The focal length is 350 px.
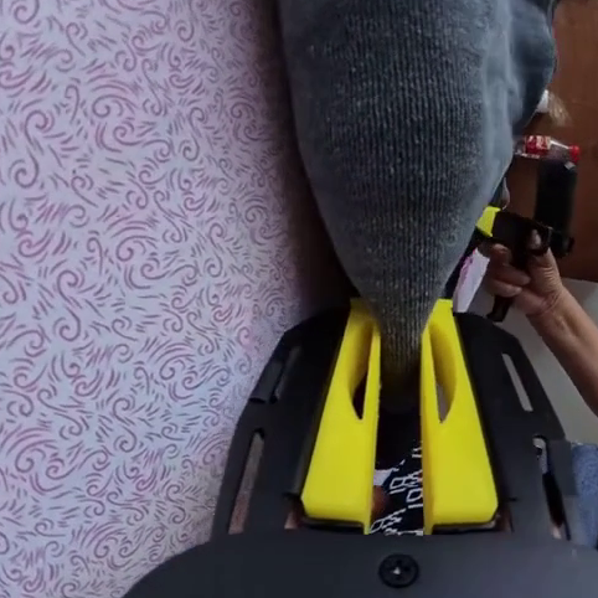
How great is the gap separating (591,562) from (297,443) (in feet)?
0.211

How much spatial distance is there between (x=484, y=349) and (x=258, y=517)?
73 mm

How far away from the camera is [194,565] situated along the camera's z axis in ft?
0.167

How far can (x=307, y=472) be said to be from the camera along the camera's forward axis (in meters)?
0.070

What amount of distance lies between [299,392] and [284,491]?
2.7cm

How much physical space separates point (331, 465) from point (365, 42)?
3.57 inches

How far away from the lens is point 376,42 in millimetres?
61

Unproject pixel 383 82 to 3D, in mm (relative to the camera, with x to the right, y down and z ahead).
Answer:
(16, -47, 66)

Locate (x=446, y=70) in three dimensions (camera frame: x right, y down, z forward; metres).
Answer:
(0.029, -0.050, 0.061)

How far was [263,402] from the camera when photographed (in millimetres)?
87

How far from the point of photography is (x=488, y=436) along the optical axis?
6.7 cm

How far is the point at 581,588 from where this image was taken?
3.1 cm

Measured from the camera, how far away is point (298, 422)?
3.14 inches

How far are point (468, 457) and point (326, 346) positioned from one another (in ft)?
0.160

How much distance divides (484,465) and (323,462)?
0.035 m

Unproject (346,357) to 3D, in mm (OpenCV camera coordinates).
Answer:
(13, 16, 94)

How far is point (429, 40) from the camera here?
0.058 meters

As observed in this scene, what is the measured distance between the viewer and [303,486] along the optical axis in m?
0.067
